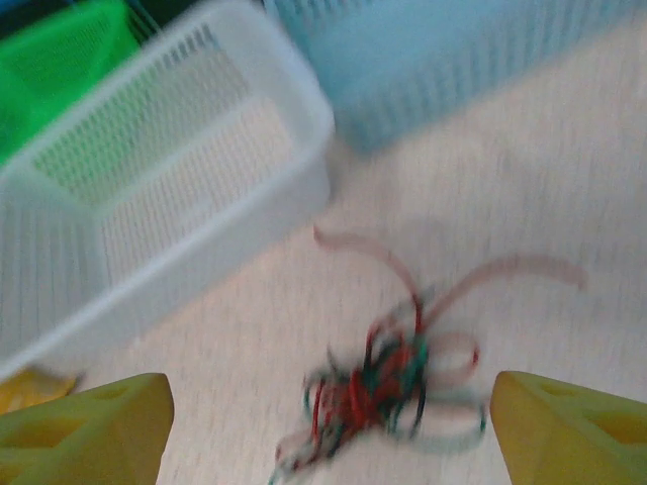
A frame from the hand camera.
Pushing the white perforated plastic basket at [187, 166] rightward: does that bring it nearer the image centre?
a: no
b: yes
b
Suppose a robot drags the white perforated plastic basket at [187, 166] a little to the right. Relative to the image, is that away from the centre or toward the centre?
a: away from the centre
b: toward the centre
b
